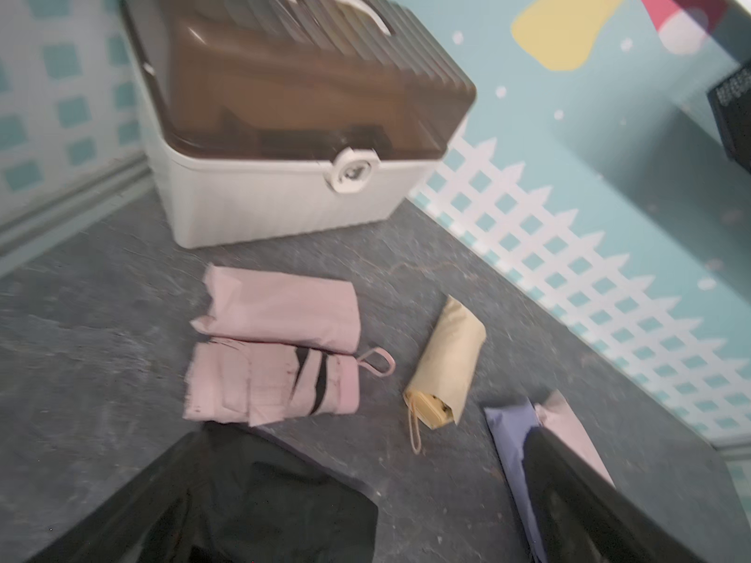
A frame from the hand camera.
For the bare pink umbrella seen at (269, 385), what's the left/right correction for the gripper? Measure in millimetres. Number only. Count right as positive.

-79

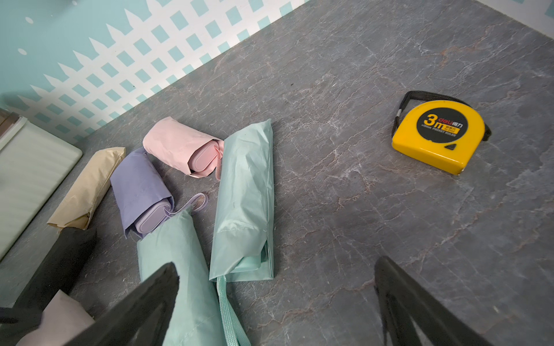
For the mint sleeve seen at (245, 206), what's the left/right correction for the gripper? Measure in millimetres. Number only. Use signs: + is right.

-29

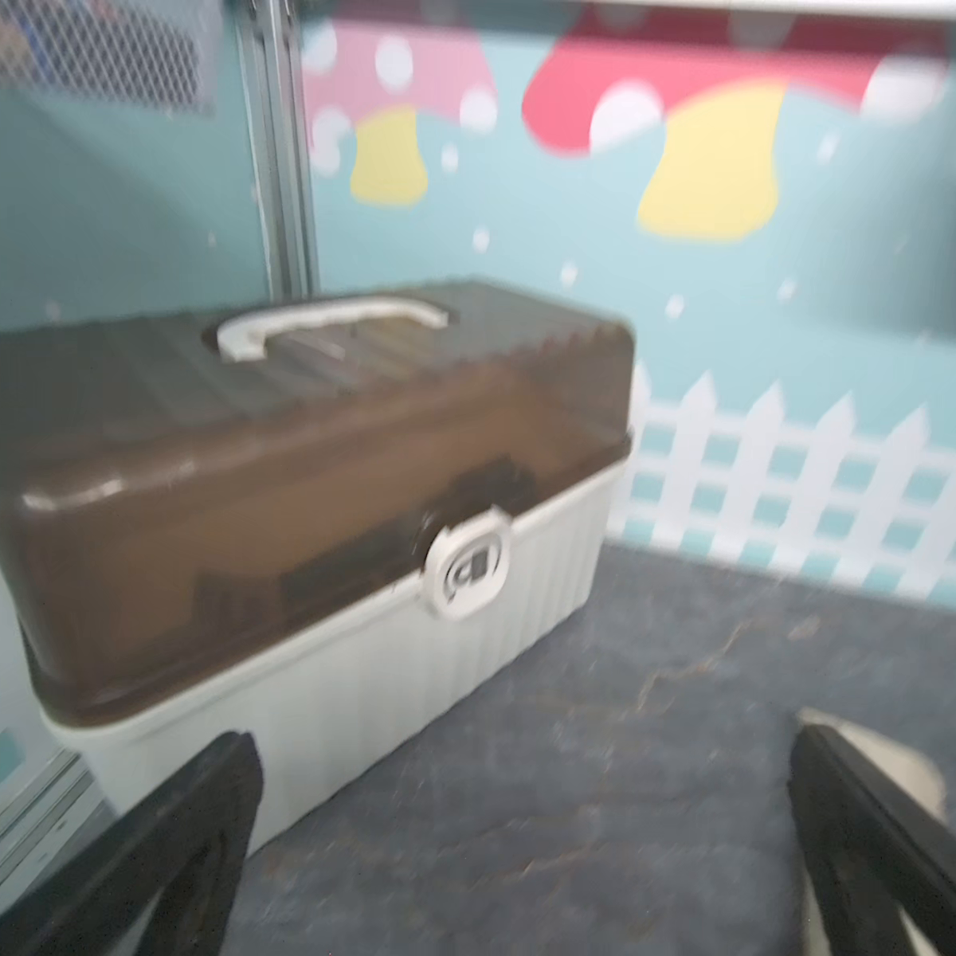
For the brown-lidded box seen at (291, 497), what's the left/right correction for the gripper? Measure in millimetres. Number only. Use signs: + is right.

-86

